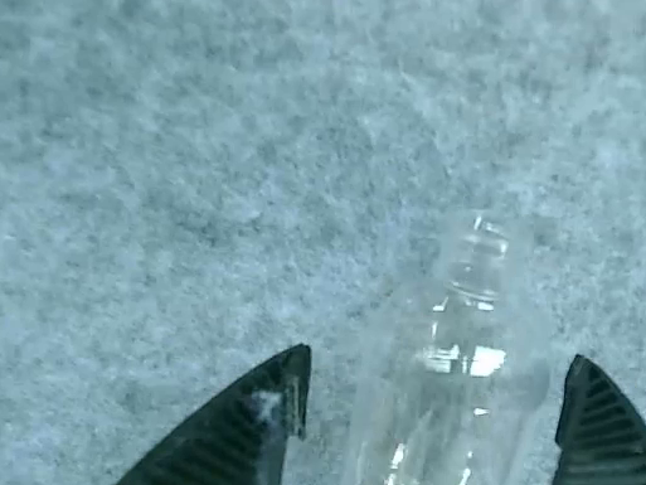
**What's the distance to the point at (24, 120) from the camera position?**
About 13.6 cm

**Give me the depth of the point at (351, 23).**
About 12.2 cm

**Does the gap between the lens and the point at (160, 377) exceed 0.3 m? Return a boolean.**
False

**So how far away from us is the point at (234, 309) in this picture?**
About 14.8 cm

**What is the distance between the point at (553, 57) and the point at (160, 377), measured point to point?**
About 12.7 cm

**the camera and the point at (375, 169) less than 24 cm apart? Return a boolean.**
True

